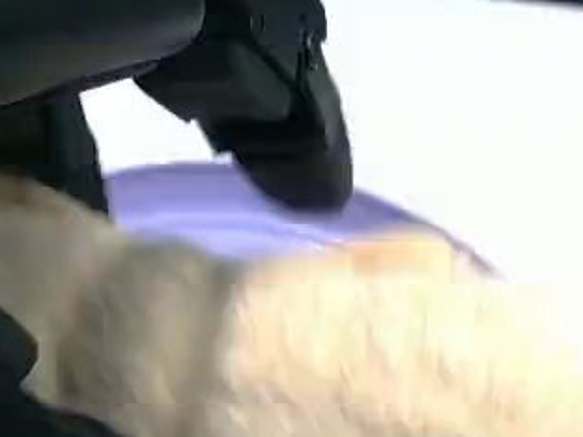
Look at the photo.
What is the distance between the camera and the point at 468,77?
43cm.
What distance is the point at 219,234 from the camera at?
27cm.
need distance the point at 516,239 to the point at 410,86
13cm.
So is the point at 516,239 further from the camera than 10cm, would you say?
Yes.
